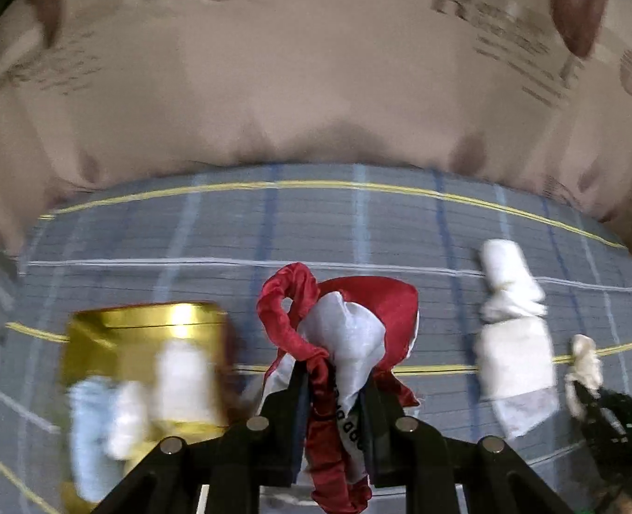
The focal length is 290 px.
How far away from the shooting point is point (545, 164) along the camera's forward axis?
31.7cm

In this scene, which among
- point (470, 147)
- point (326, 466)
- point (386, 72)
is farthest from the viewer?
point (470, 147)

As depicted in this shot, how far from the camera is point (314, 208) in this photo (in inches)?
12.87

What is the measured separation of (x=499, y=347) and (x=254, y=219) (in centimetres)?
28.6

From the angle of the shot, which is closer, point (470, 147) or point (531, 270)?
point (531, 270)

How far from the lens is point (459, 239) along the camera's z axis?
31.4 cm

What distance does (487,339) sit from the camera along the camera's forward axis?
0.214 m

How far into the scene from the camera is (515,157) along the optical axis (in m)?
0.312

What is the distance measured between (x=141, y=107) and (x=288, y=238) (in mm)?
251

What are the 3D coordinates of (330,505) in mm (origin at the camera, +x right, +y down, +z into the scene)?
(5, 101, 84)

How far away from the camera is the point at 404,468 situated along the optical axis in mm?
56

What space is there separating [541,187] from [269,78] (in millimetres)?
436

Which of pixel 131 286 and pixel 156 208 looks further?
pixel 156 208

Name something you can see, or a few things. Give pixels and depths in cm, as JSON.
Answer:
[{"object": "gold box", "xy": [141, 333], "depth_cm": 24.1}, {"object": "checked bedspread", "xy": [289, 232], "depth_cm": 31.0}]

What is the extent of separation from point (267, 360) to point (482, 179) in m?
0.370

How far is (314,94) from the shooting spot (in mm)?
276

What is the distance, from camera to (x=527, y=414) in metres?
0.188

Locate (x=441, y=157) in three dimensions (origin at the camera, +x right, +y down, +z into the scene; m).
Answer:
(0.165, -0.139, 0.343)
